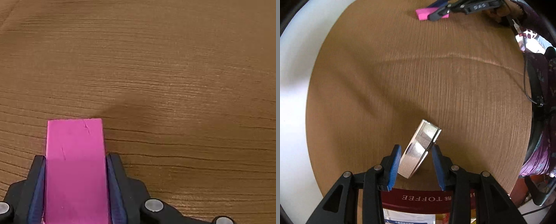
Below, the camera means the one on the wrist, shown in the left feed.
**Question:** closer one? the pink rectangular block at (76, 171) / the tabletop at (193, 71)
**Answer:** pink rectangular block

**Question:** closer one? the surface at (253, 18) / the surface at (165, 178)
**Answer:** surface at (165, 178)

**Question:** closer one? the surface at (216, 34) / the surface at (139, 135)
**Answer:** surface at (139, 135)

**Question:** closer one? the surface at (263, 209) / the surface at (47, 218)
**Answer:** surface at (47, 218)

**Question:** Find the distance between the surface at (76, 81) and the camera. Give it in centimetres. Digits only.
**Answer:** 17.6

